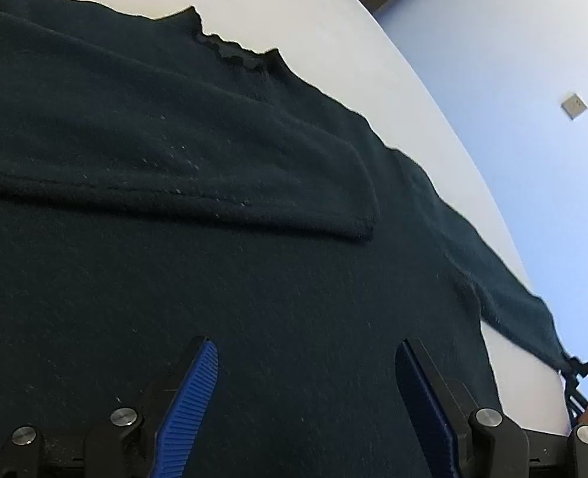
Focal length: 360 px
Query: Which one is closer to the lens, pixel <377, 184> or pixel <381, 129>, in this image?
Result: pixel <377, 184>
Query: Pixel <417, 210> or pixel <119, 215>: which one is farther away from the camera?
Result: pixel <417, 210>
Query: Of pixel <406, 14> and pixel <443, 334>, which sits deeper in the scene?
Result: pixel <406, 14>
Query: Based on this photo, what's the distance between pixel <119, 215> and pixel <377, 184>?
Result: roughly 0.210 m
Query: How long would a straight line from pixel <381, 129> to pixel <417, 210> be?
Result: roughly 0.142 m
